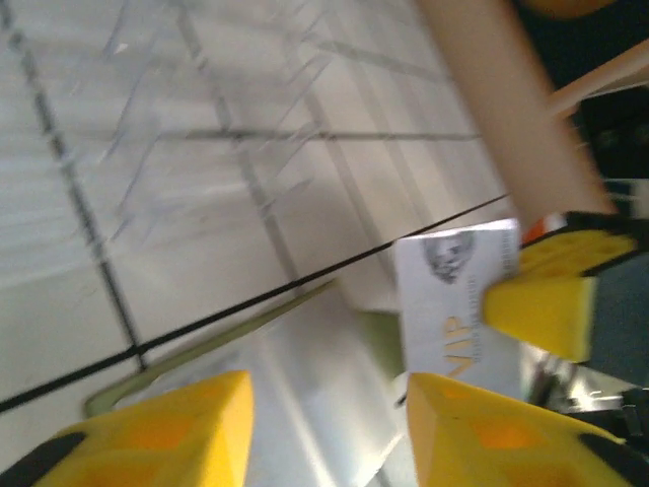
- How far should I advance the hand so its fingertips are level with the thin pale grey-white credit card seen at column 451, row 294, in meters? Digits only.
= 0.066
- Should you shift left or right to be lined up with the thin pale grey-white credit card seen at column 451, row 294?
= right
